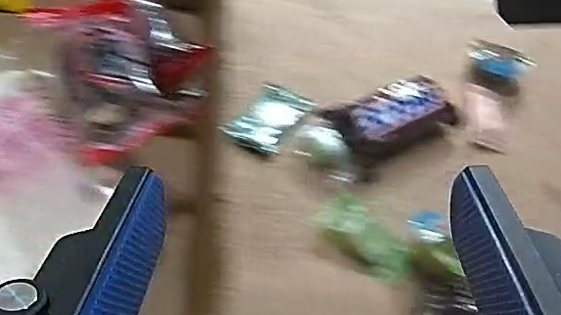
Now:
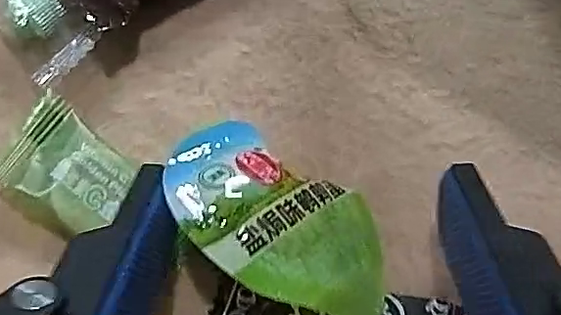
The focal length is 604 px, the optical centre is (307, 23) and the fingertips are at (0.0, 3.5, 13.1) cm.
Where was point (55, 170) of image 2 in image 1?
[353, 225]
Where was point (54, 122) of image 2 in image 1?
[351, 203]
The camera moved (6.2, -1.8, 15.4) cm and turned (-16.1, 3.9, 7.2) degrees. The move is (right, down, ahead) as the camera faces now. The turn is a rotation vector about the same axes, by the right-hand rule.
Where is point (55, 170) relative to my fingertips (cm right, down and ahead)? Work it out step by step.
Same point in image 1: (353, 225)
Lens distortion: too large to triangulate
Depth by eye ≈ 11.7 cm
Right of the camera ≈ -5.3 cm
Down from the camera ≈ 3.1 cm
Offset = (right, down, depth) - fingertips = (-5.3, 3.1, 11.7) - (0.0, 3.5, 13.1) = (-5.3, -0.4, -1.4) cm
Between the fingers? no
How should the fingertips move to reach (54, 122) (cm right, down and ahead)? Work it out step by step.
Same point in image 1: (351, 203)
Lens distortion: too large to triangulate
Depth by eye ≈ 12.2 cm
Right of the camera ≈ -5.5 cm
Down from the camera ≈ 2.2 cm
Offset = (right, down, depth) - fingertips = (-5.5, 2.2, 12.2) - (0.0, 3.5, 13.1) = (-5.5, -1.3, -0.9) cm
Between the fingers? no
